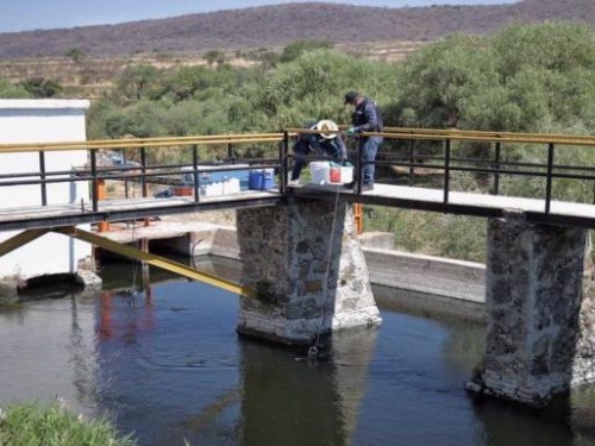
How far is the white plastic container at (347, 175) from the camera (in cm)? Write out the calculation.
Endpoints: (347, 165), (347, 183)
True size ≈ 30.2 cm
Apparent size = 183 - 165 = 18 px
Focal length ≈ 890 px
Distance = focal length × true size / apparent size = 890 × 30.2 / 18 = 1493.2 cm
